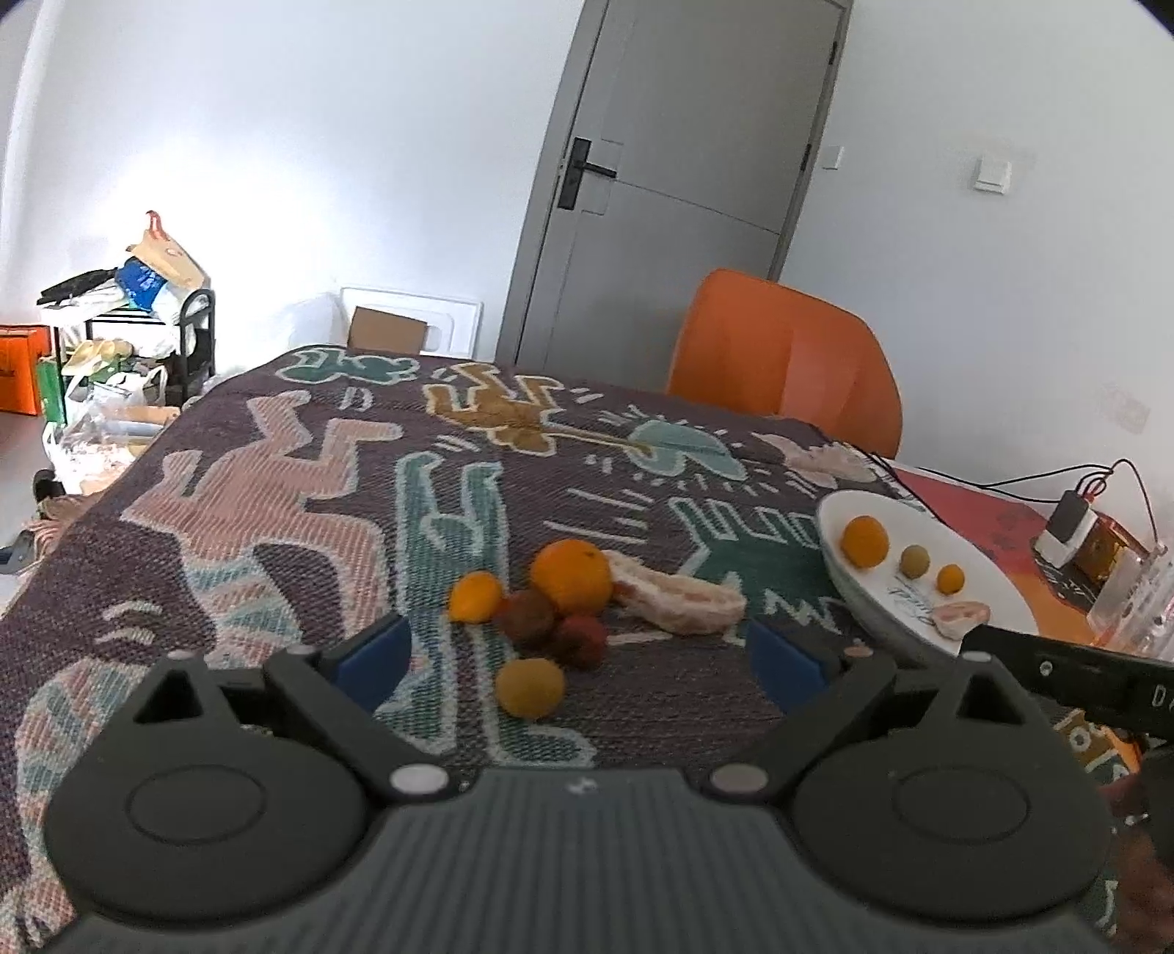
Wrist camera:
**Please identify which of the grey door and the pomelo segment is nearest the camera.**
The pomelo segment.

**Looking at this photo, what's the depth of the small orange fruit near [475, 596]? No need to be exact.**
About 24 centimeters.

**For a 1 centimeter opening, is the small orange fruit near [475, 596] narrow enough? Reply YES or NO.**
NO.

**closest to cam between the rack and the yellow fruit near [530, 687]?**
The yellow fruit.

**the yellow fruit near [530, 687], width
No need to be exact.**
About 3 centimeters.

